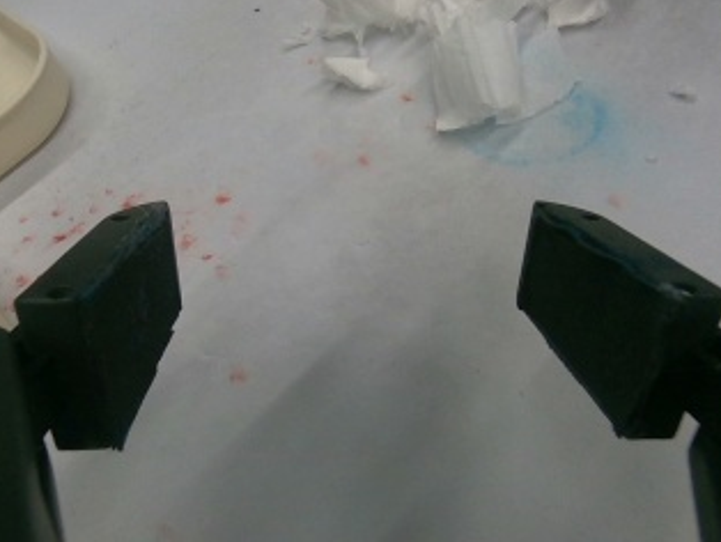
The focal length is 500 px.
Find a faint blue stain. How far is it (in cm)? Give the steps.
Location: (568, 129)
Edges: (483, 156), (607, 109)
Apparent size = √((607 - 483)² + (156 - 109)²) = 133 px
Real size ≈ 4.1 cm
Distance = focal length × real size / apparent size = 500 × 4.1 / 133 = 15.4 cm
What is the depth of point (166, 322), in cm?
10.1
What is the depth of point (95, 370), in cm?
7.4
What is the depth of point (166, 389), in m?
0.129
